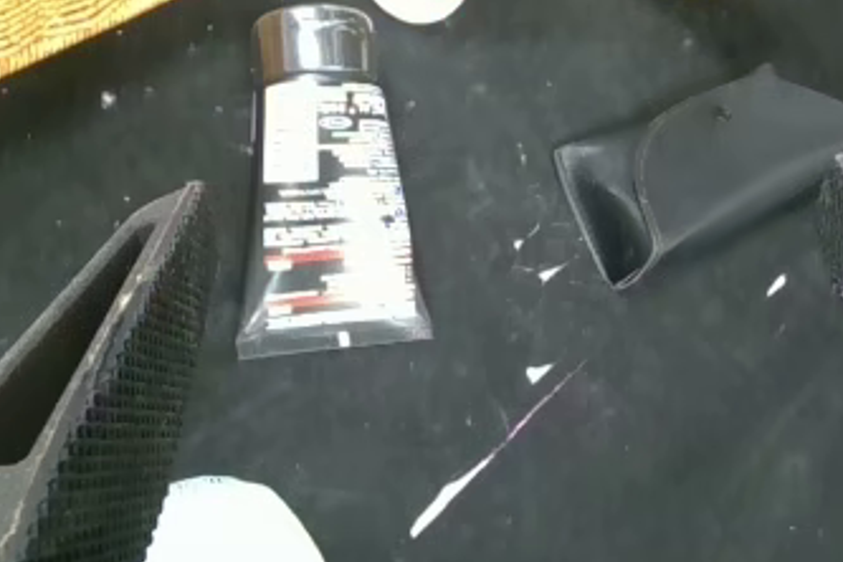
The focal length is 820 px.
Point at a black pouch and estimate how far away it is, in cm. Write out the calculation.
Pixel: (672, 181)
Opposite edges: (687, 98), (748, 221)
Apparent size = sqrt((748 - 687)**2 + (221 - 98)**2) = 137 px
Actual size ~ 6.5 cm
Distance from the camera = focal length * actual size / apparent size = 820 * 6.5 / 137 = 38.9 cm
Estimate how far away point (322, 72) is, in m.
0.301
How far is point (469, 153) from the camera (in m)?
0.366
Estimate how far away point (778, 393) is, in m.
0.380
